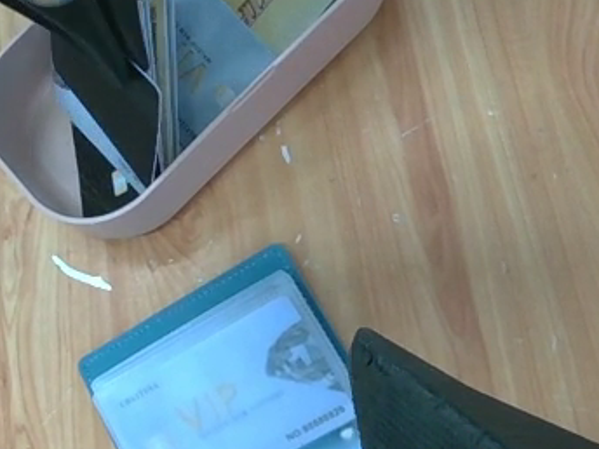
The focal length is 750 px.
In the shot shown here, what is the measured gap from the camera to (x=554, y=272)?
1.007 ft

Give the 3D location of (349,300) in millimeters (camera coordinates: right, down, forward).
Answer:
(19, 31, 314)

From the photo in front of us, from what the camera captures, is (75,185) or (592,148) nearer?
(592,148)

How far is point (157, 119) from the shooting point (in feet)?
0.93

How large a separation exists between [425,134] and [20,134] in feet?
0.59

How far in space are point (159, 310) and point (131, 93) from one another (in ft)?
0.32

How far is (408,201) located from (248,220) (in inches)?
2.61

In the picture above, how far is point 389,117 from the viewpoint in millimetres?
330

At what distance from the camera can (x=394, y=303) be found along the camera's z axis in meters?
0.31

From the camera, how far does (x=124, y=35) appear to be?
9.41 inches

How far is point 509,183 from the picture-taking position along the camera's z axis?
31.7 cm

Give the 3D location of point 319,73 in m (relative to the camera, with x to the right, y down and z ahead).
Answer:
(0.007, -0.066, 0.339)

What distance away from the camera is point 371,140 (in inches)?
12.95

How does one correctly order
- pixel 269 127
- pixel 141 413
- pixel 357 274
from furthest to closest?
pixel 269 127
pixel 357 274
pixel 141 413

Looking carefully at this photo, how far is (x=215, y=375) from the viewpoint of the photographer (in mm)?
295

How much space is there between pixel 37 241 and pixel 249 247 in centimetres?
10.2

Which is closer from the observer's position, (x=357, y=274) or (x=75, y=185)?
(x=357, y=274)

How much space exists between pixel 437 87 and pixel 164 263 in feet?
0.45

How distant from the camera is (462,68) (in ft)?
1.09

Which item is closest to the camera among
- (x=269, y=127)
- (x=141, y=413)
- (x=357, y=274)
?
(x=141, y=413)

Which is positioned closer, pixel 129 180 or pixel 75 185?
pixel 129 180

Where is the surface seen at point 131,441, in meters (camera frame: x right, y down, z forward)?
(-0.068, 0.088, 0.293)
